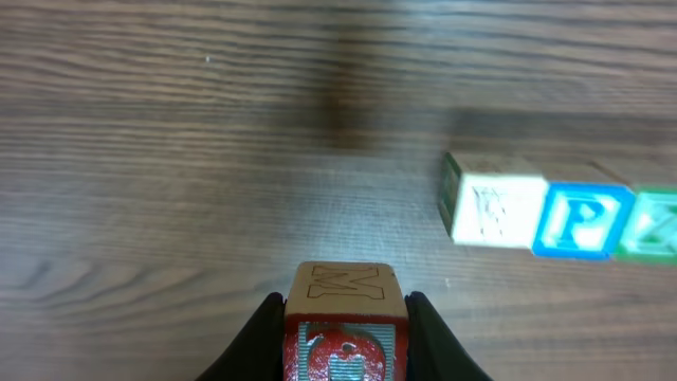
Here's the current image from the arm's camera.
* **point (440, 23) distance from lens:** 13.2 centimeters
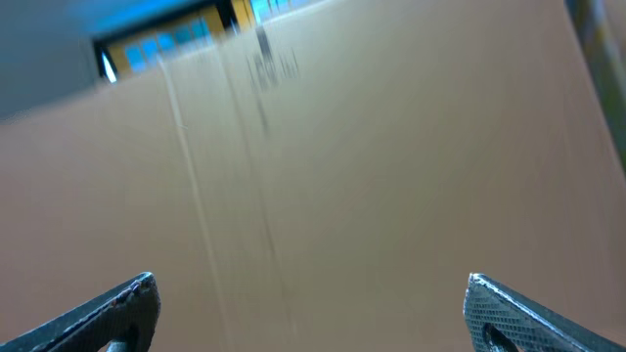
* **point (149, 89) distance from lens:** 71.0 centimeters
